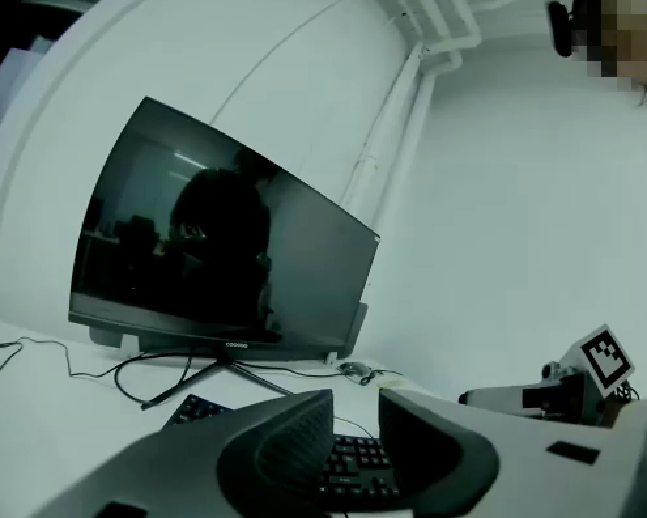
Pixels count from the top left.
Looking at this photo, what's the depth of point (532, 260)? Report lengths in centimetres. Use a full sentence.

Point (532, 260) has a depth from the camera of 50.4 cm.

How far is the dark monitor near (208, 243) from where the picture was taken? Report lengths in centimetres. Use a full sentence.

The distance from the camera to the dark monitor near (208, 243) is 32.6 cm.

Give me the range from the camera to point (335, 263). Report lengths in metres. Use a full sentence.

The camera sees point (335, 263) at a depth of 0.487 m.

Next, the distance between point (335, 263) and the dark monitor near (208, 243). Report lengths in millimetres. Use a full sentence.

Between point (335, 263) and the dark monitor near (208, 243), the distance is 280 mm.

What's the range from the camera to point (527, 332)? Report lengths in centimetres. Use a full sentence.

Relative to the camera, point (527, 332) sits at a depth of 44.5 cm.

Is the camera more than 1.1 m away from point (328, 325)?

nope

